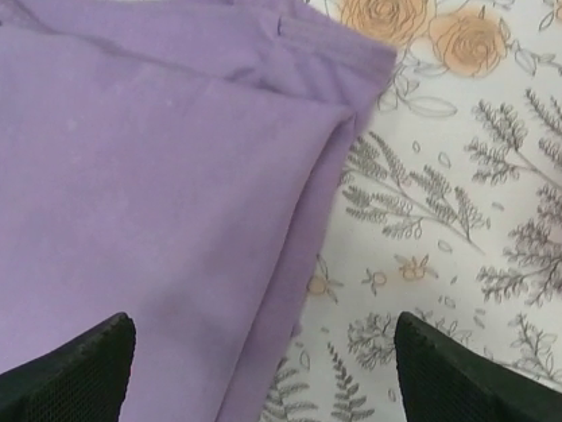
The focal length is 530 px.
What depth would a depth sensor at the camera report for the spot at pixel (250, 332)? Use inches.
=> roughly 9.1 inches
Any idea how far the spot at pixel (235, 65) is from the spot at pixel (330, 86)? Use inches.
=> roughly 2.1 inches
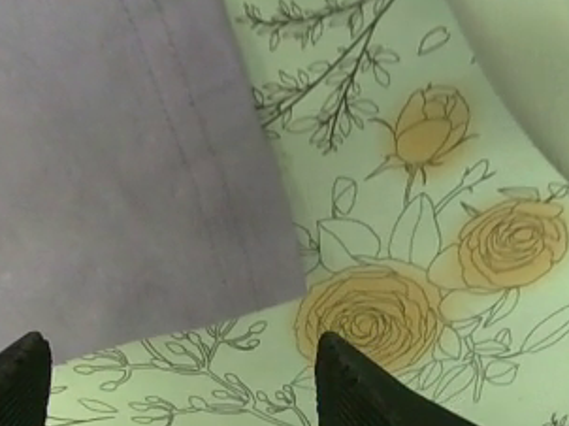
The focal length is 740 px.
What depth would a depth sensor at the camera report for the spot at pixel (549, 157)? Use inches.
=> roughly 3.2 inches
Any idea how far the spot at pixel (549, 157) is from the spot at pixel (490, 294)? Use inches.
=> roughly 4.8 inches
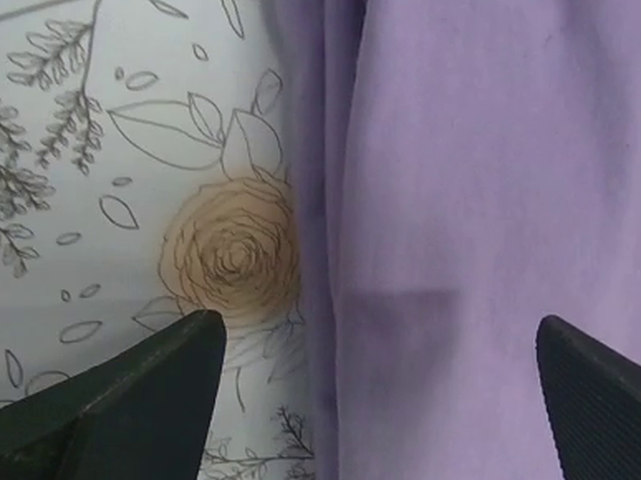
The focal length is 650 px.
What depth would a depth sensor at the camera report for the spot at pixel (524, 136)? Use inches.
=> roughly 6.4 inches
Any idea how far the spot at pixel (32, 388) is from the spot at pixel (53, 45)? Use inches.
=> roughly 2.8 inches
